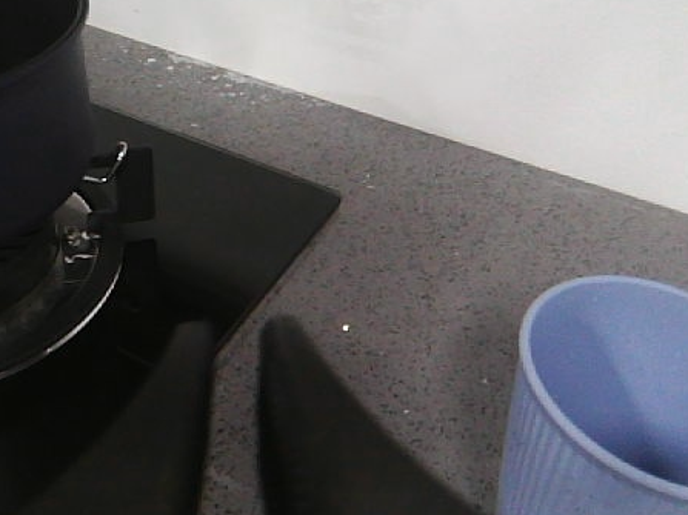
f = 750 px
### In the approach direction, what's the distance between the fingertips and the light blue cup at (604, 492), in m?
About 0.065 metres.

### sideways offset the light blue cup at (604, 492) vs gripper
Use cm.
Right: 9.9 centimetres.

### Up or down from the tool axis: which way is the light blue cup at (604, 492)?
Down.

